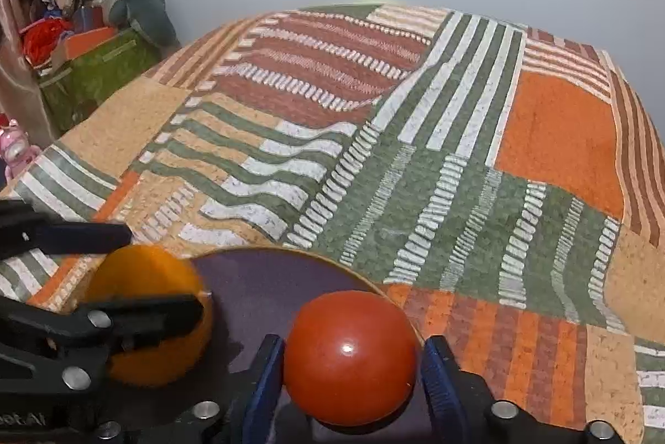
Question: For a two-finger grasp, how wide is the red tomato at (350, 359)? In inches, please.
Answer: My estimate is 1.7 in.

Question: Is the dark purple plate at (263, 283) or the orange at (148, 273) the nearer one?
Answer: The orange is closer to the camera.

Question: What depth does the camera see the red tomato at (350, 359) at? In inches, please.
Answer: I'd say 3.8 in.

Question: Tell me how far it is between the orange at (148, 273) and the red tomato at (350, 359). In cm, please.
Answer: 9.4 cm

